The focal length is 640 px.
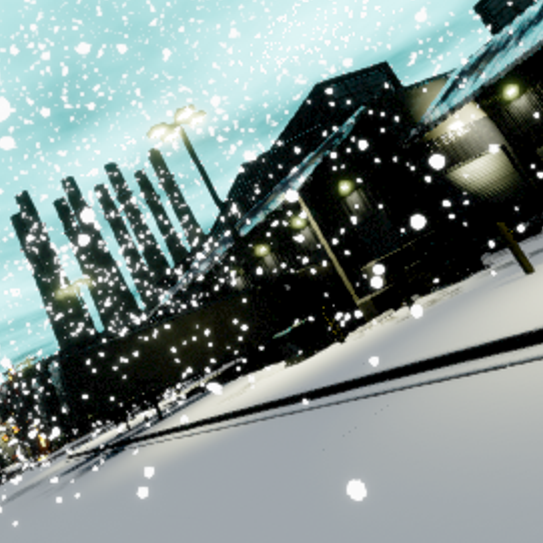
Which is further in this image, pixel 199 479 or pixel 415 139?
pixel 415 139

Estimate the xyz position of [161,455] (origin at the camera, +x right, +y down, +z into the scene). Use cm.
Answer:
(-328, 502, 1926)

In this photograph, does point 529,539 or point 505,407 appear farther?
point 505,407

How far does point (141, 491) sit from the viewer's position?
9.25m

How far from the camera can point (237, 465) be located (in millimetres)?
12024

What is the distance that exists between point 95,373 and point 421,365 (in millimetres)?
19975

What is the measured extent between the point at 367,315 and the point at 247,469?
14.1 metres

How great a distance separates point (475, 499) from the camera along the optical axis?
5625 millimetres

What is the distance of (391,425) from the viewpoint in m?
9.23

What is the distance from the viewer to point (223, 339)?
102ft

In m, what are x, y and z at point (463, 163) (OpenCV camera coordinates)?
(8.54, -5.16, 29.91)

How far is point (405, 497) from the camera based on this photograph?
642 centimetres

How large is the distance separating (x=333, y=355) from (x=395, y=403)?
8.38m

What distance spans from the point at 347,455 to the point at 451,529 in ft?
11.8

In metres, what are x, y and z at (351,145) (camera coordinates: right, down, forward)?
(3.69, -6.22, 30.72)

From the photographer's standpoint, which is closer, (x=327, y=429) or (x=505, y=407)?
(x=505, y=407)

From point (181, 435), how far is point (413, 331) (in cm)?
929

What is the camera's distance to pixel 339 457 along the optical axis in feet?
29.5

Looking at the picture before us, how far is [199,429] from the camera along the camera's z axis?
19927 millimetres

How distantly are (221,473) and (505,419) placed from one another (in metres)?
6.22

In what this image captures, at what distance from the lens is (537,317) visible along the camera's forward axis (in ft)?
31.7

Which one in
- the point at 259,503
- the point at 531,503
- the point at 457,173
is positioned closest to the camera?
the point at 531,503

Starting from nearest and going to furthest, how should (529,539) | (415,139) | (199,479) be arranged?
(529,539) → (199,479) → (415,139)
